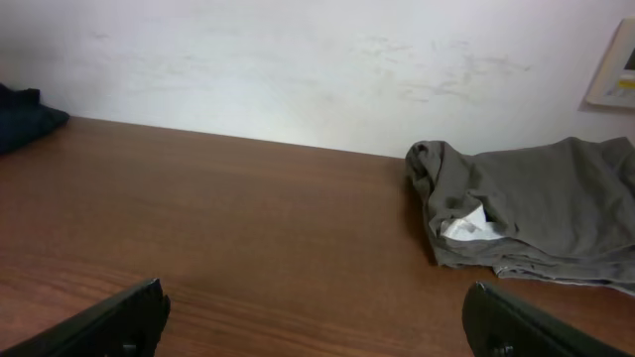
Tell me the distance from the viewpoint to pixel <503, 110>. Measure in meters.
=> Roughly 0.546 m.
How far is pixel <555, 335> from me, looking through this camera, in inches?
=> It's 2.4 in away.
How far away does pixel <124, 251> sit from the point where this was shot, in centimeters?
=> Somewhere near 35.4 cm.
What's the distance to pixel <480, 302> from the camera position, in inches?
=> Approximately 3.4 in.
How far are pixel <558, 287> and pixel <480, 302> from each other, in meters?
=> Estimated: 0.350 m.
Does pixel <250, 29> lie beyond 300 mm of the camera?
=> yes
